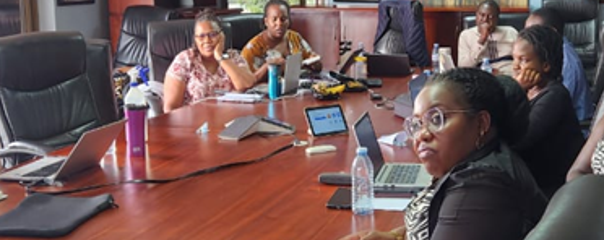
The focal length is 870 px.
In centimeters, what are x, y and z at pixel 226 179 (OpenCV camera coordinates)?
(-24, 19, 284)

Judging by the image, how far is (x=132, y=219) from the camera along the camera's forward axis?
2397mm

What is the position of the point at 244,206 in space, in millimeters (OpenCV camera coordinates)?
(-163, 249, 2510)

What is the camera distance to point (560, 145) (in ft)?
9.85

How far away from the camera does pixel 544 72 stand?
3.25 metres

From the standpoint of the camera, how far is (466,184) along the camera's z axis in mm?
1630

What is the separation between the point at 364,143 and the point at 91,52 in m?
1.94

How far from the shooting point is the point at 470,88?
1.81 metres

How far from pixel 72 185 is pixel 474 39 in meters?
4.51

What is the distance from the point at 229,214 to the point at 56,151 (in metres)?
1.12

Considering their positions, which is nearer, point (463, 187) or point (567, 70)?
point (463, 187)

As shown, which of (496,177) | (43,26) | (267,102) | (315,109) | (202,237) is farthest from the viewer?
(43,26)

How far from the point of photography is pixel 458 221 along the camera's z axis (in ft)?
5.27

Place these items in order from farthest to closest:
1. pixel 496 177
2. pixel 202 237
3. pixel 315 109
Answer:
pixel 315 109
pixel 202 237
pixel 496 177

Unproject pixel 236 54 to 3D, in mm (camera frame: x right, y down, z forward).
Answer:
(-371, -376, 4994)

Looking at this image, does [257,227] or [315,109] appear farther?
[315,109]

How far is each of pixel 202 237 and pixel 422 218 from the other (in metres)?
0.68

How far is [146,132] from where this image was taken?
12.1 feet

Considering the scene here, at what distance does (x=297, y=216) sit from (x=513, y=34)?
181 inches

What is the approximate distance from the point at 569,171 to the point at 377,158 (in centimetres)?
70

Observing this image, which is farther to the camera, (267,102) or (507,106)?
(267,102)

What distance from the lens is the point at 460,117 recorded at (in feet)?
5.84

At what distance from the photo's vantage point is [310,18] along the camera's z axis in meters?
7.68
